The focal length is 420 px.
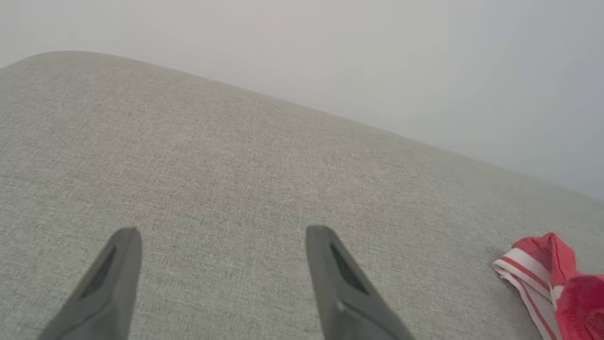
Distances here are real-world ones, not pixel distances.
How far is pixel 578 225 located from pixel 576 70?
0.356 metres

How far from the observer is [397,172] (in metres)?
0.330

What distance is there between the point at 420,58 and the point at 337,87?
0.115 meters

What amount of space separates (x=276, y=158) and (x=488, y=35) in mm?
414

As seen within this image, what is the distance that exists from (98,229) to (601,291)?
262 millimetres

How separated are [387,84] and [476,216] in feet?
1.125

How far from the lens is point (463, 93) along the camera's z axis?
0.627 meters

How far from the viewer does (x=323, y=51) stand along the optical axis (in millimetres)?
589

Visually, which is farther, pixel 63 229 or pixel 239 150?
pixel 239 150

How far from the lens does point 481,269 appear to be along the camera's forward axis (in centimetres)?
26.9

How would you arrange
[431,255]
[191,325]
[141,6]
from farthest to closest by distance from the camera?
[141,6] → [431,255] → [191,325]

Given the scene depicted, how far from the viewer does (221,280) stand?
21.1 cm

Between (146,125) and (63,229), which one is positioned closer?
(63,229)

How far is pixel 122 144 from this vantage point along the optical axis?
0.274m

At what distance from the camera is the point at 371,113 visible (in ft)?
2.065

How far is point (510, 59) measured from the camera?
0.601m

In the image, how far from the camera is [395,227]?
10.97 inches

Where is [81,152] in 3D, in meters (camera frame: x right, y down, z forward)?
(-0.147, -0.012, 0.259)

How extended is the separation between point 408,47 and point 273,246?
43.8 cm

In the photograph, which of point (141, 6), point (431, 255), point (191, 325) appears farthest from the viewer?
point (141, 6)

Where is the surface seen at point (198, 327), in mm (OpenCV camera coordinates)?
(-48, 74, 188)

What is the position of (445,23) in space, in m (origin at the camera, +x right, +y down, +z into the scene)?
(0.182, -0.189, 0.574)

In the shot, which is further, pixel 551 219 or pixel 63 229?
pixel 551 219
